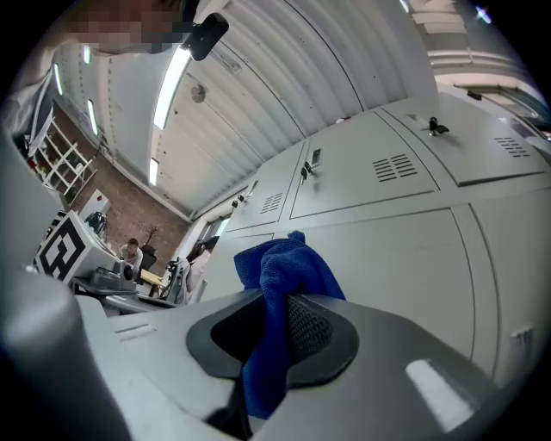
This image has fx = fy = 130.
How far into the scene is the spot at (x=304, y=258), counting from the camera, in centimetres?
10.5 centimetres from the camera.
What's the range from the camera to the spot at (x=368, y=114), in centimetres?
Roughly 30.6 centimetres.
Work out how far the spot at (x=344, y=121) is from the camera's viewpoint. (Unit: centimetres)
The camera is 37.7 centimetres from the spot at (x=344, y=121).
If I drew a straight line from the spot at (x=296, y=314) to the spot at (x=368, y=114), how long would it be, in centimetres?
I get 56.8 centimetres.
